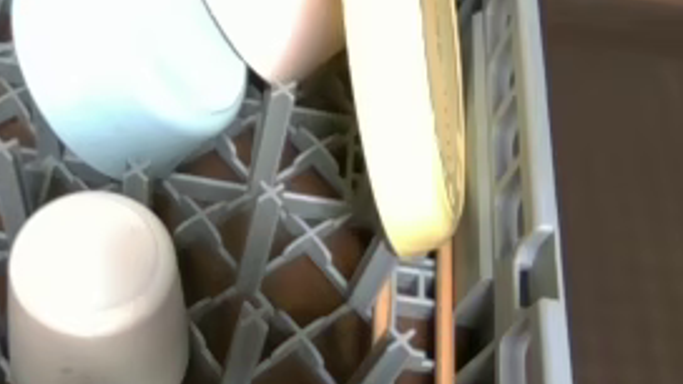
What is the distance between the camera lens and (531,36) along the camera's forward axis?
0.39m

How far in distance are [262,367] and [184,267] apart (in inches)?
2.50

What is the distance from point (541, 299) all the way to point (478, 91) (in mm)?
147

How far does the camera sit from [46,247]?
0.27 metres

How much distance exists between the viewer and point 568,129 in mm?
499

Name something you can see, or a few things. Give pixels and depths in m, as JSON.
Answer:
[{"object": "thin wooden chopsticks", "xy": [443, 340], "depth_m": 0.383}]

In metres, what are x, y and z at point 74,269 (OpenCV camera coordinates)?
(-0.090, 0.026, 0.264)

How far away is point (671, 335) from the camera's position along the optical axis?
17.18 inches

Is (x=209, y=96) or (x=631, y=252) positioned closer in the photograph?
(x=209, y=96)

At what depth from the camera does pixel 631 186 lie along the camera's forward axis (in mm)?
484

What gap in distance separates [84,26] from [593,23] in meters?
0.35

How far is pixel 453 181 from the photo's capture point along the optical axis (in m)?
0.35

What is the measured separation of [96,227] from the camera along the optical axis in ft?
0.90

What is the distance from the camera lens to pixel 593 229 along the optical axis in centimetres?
46.2

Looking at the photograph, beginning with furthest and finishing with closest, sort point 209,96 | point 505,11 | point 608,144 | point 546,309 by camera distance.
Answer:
point 608,144, point 505,11, point 209,96, point 546,309

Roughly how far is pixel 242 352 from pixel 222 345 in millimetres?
48

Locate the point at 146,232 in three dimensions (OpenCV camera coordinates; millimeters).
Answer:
(-68, 14, 279)

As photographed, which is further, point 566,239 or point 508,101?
point 566,239
